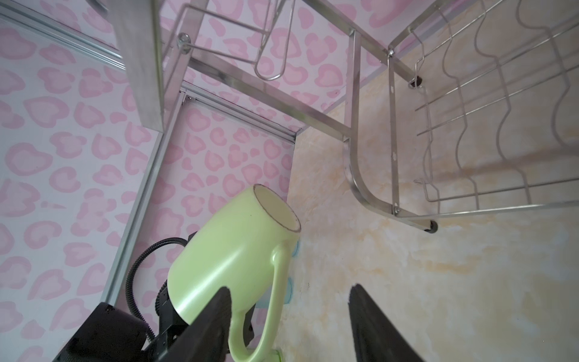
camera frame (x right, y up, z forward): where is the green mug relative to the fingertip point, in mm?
[-37, 1, 54]
